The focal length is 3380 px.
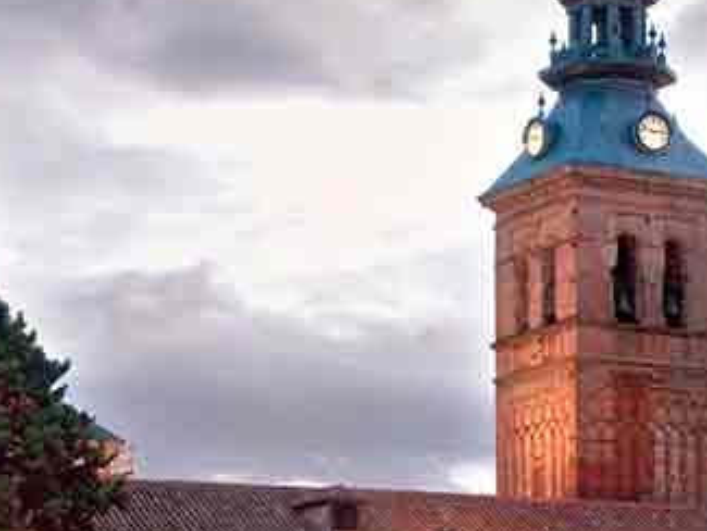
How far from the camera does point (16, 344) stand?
50726 mm

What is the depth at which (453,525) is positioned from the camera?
66370 mm

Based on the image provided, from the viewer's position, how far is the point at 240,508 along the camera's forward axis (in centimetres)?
6357

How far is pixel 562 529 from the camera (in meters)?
68.5

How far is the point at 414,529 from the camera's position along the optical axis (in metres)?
65.7
